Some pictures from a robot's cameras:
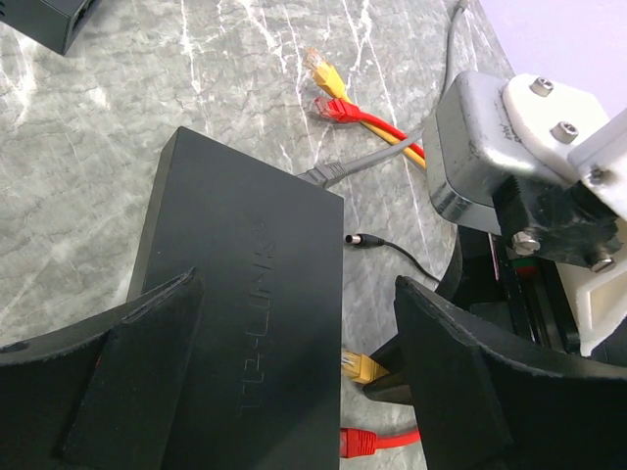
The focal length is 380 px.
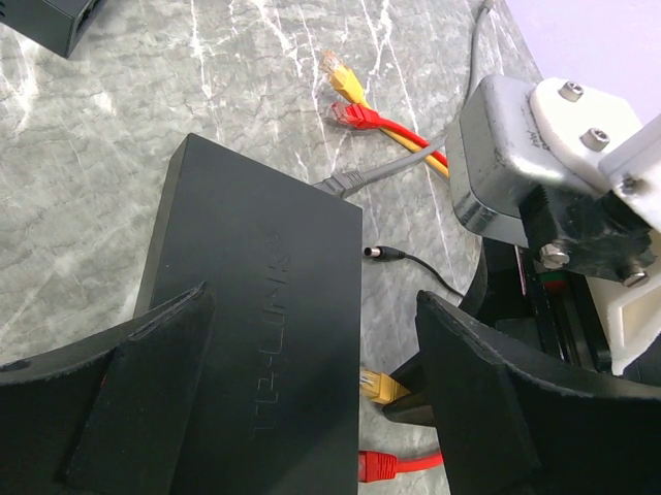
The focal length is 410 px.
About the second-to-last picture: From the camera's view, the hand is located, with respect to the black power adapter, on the right.
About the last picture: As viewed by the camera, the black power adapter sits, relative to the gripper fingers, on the left.
